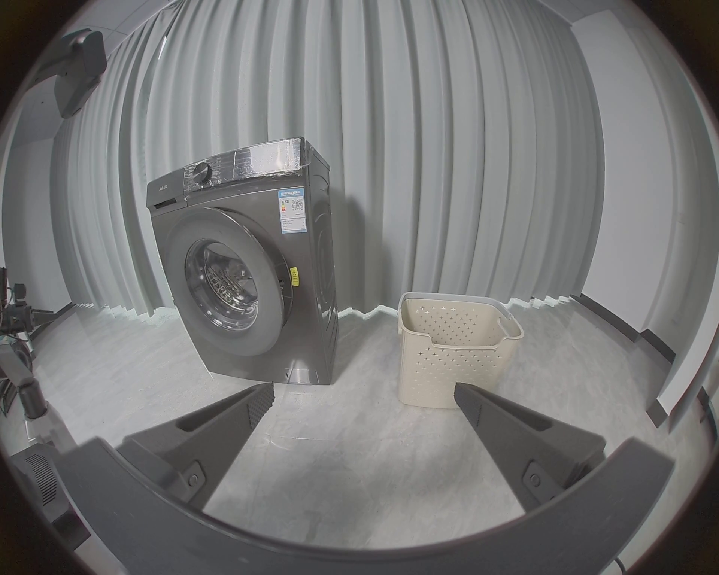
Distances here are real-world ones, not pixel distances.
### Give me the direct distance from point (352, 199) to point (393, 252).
That's roughly 37.9 centimetres.

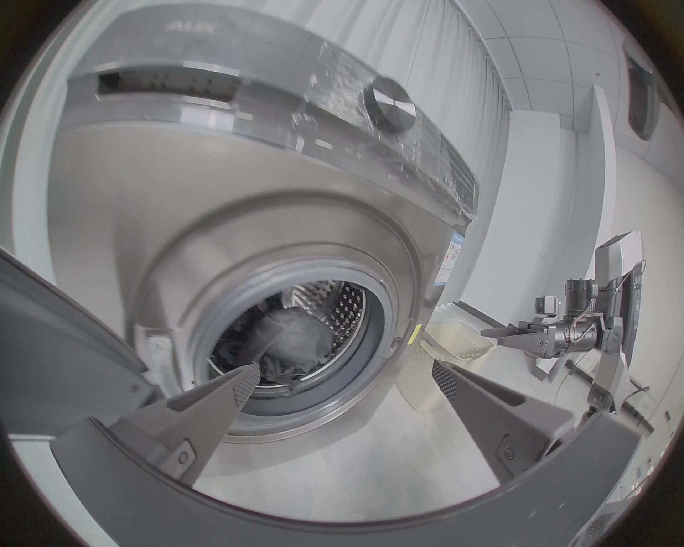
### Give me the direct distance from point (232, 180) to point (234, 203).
That's roughly 1.8 centimetres.

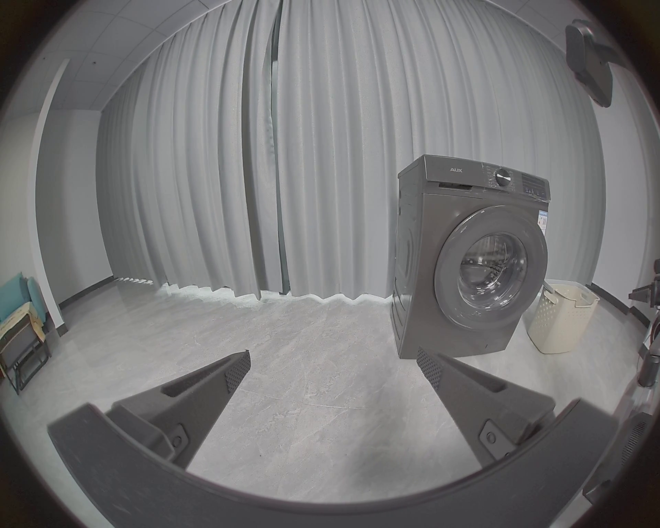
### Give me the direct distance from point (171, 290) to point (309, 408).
That's roughly 183.9 centimetres.

